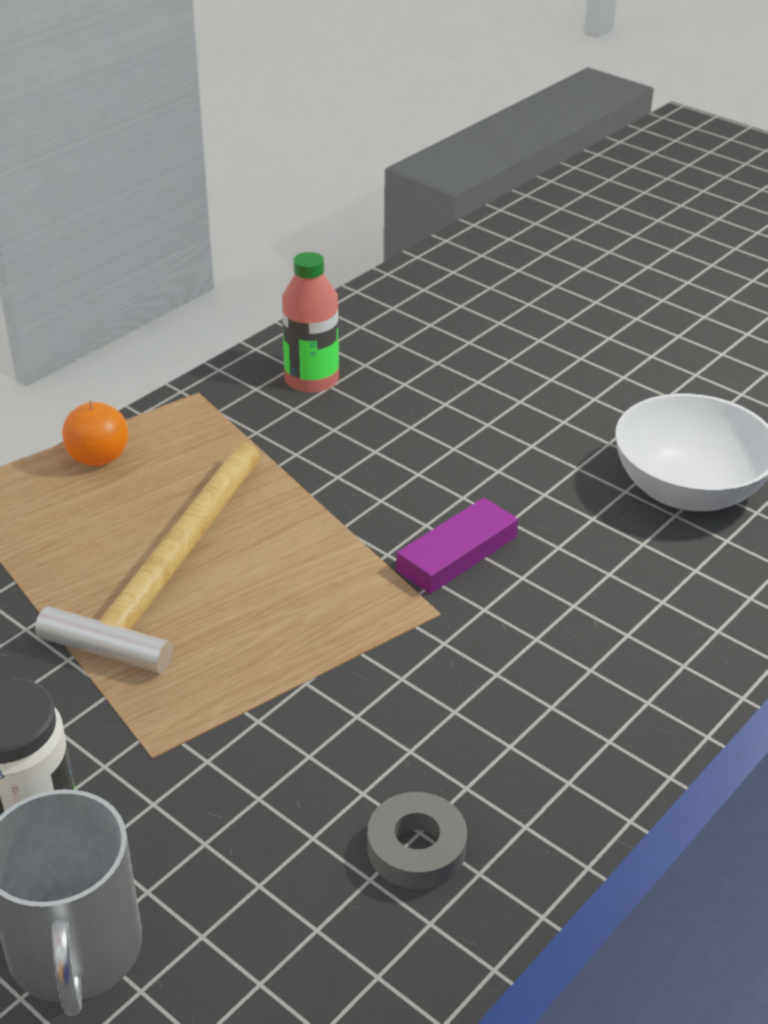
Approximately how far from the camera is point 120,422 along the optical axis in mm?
1315

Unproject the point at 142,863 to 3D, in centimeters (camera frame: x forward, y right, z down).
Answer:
(98.2, -16.8, 24.4)

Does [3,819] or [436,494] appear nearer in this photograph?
[3,819]

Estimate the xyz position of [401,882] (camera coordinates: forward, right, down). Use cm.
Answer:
(96.7, 1.2, 25.4)

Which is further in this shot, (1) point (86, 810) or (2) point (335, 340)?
(2) point (335, 340)

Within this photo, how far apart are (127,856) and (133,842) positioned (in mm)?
123

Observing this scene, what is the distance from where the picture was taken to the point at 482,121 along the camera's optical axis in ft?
8.836

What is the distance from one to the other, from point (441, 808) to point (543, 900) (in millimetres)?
95

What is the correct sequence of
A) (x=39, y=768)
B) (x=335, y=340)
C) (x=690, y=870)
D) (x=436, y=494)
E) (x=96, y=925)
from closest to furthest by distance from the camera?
(x=690, y=870) < (x=96, y=925) < (x=39, y=768) < (x=436, y=494) < (x=335, y=340)

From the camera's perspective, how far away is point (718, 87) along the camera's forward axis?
3.925m

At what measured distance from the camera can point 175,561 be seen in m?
1.203

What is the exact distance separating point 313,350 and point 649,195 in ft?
1.998

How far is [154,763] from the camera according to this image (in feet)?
3.454

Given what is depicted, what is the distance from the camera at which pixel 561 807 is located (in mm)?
1025

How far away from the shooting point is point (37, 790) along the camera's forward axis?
0.934 metres

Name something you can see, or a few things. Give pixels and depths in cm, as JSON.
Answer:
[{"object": "mug", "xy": [59, 866], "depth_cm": 94.4}]

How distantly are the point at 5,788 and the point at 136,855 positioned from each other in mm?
116

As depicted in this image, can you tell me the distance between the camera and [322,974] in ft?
3.005
